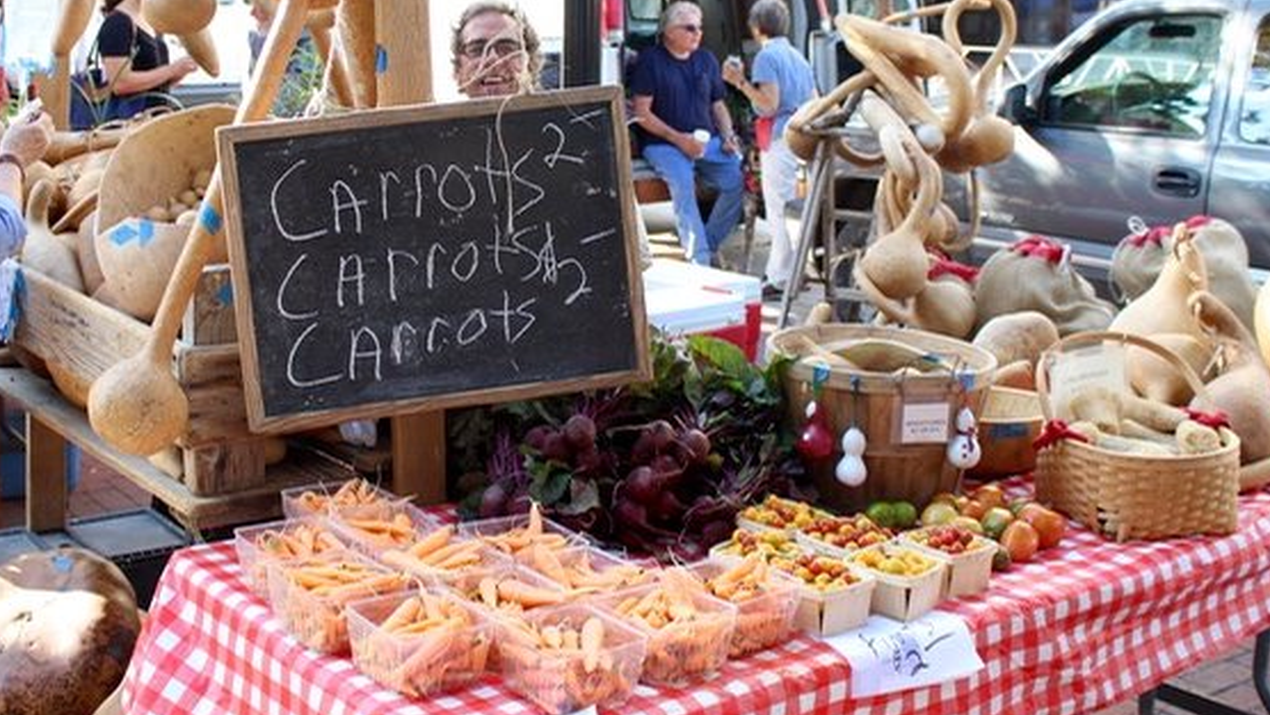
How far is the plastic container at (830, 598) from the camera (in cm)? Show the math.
Edges: (799, 548), (836, 635)
Actual size ≈ 13.4 cm
Apparent size = √((836 - 799)² + (635 - 548)²) = 95 px
Focal length ≈ 1540 px
Depth = focal length × actual size / apparent size = 1540 × 13.4 / 95 = 217.2 cm
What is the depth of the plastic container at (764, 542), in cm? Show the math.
Edges: (719, 543), (807, 550)
Actual size ≈ 13.3 cm
Apparent size = √((807 - 719)² + (550 - 543)²) = 88 px
Depth = focal length × actual size / apparent size = 1540 × 13.3 / 88 = 232.8 cm
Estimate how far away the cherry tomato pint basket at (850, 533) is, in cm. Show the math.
Edges: (799, 532), (890, 534)
Actual size ≈ 14.2 cm
Apparent size = √((890 - 799)² + (534 - 532)²) = 91 px
Depth = focal length × actual size / apparent size = 1540 × 14.2 / 91 = 240.3 cm
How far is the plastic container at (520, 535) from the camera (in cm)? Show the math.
Edges: (467, 526), (589, 545)
Actual size ≈ 18.8 cm
Apparent size = √((589 - 467)² + (545 - 526)²) = 123 px
Depth = focal length × actual size / apparent size = 1540 × 18.8 / 123 = 235.4 cm
